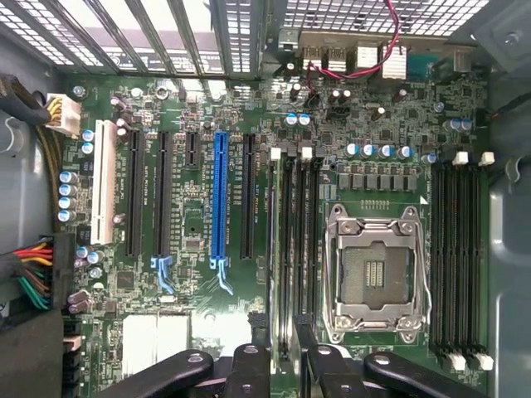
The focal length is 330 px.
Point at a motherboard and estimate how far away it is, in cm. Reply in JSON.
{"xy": [280, 199], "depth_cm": 24.2}
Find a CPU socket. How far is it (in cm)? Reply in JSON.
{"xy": [375, 282], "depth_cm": 24.2}
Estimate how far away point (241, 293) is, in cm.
24.0
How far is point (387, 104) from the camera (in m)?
0.250
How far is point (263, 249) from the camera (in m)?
0.242
